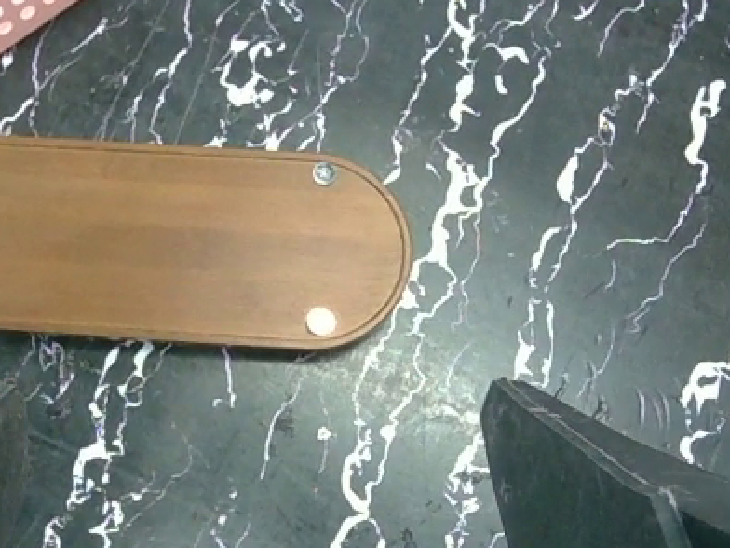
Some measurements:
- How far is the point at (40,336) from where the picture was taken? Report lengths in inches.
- approximately 15.9 in
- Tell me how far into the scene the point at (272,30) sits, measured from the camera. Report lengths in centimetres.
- approximately 45.6 cm
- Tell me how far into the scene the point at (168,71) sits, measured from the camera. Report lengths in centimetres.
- approximately 44.5 cm
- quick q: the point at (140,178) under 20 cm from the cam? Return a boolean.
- false
